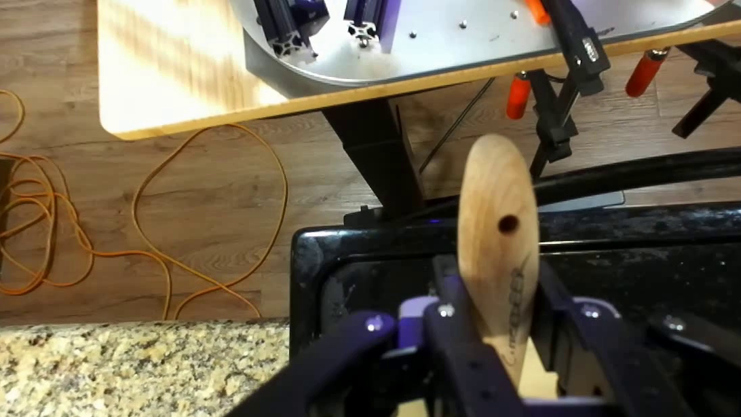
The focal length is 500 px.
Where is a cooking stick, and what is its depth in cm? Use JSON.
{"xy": [498, 238], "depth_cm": 13.9}
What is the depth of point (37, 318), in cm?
136.7
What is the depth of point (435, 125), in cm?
132.0
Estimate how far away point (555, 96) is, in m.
0.449
